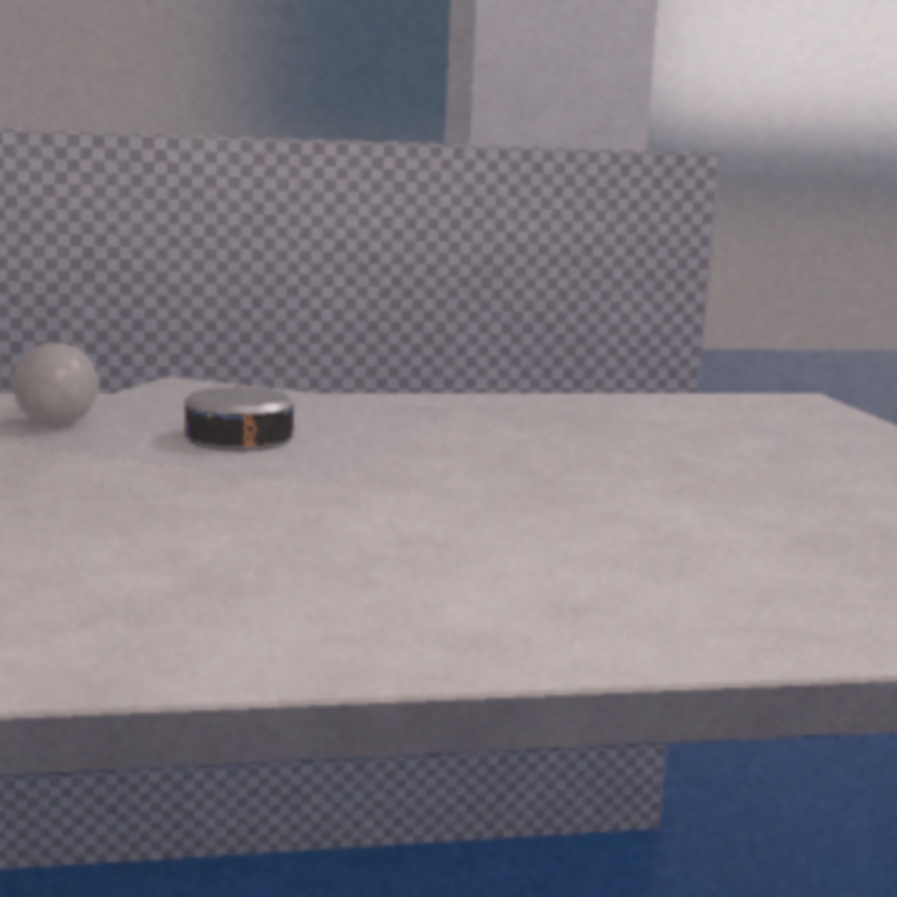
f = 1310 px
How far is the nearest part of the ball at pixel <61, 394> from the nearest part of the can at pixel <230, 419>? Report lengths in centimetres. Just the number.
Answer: 7.7
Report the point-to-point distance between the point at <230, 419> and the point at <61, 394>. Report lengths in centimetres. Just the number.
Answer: 14.2
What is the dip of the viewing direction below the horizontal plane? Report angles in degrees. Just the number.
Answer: 14
